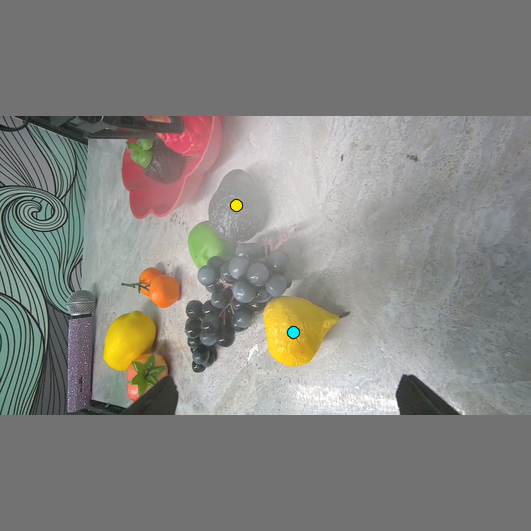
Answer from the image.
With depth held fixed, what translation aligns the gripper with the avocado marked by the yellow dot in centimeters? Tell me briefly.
4.4 centimetres to the left and 3.6 centimetres up, roughly.
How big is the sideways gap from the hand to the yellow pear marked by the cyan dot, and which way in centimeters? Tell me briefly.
From here, 0.7 centimetres to the right.
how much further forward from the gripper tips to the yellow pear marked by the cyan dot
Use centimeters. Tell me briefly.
Something like 6.4 centimetres.
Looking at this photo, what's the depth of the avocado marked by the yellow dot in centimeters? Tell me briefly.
Depth: 21.0 centimetres.
